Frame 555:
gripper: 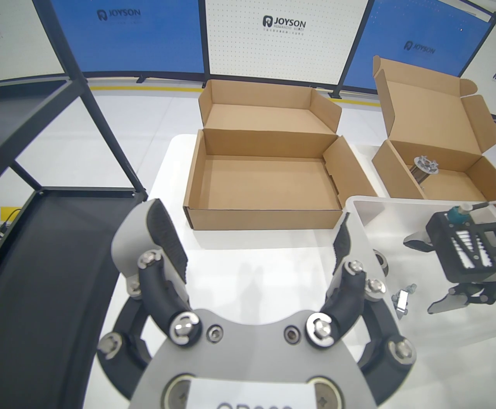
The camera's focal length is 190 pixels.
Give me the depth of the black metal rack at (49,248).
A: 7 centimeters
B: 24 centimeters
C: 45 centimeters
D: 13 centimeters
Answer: C
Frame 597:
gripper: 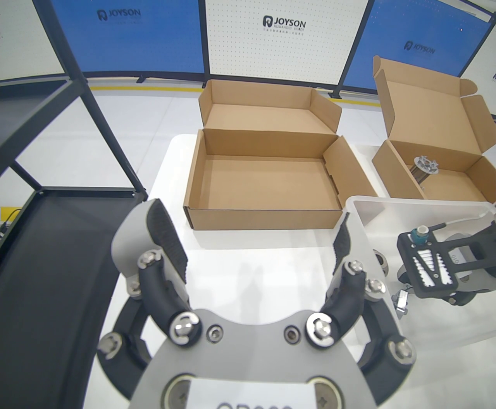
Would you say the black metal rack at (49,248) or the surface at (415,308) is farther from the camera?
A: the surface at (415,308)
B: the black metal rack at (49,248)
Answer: B
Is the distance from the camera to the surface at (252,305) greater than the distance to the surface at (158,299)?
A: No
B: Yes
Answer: B
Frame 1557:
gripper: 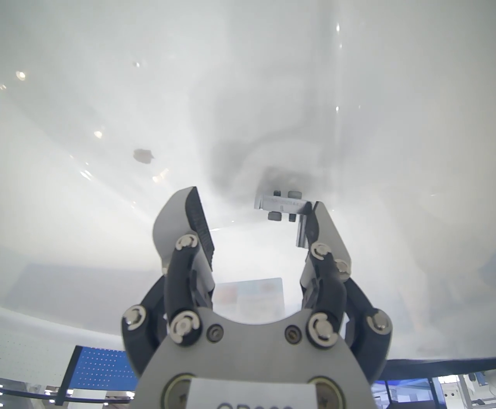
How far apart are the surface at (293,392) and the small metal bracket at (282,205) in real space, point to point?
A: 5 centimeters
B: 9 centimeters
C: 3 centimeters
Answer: B
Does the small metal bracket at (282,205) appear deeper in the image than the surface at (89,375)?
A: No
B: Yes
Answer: A
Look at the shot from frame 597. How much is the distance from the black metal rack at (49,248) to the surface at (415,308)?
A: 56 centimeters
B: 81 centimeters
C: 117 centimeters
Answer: B
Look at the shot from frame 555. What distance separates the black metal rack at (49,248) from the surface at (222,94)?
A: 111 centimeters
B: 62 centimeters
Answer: B
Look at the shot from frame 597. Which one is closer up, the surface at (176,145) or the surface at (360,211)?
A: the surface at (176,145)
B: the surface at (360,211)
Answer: B
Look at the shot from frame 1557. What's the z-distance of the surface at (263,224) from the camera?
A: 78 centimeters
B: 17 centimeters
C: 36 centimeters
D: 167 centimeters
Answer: B
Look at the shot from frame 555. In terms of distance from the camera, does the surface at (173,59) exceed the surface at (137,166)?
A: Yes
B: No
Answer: A
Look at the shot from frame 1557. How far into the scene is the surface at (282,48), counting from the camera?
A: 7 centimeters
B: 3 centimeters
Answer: A
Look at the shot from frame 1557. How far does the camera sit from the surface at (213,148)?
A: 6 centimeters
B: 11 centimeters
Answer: B
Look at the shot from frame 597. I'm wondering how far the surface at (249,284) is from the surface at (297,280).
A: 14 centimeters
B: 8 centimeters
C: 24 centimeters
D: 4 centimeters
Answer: B
